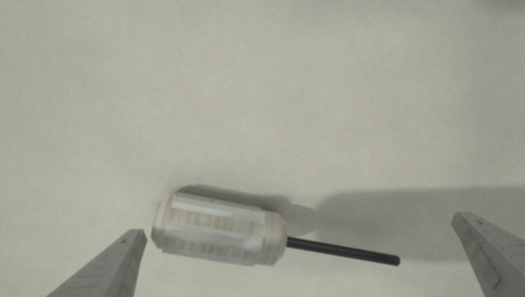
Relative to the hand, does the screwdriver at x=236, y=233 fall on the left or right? left
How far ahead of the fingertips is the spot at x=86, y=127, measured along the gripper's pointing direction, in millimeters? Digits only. 18
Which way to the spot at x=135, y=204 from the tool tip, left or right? left
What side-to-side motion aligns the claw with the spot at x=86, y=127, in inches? left by 2.8
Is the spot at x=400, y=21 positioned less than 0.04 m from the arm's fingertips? Nope.
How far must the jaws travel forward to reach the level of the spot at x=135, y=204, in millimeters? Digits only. 19
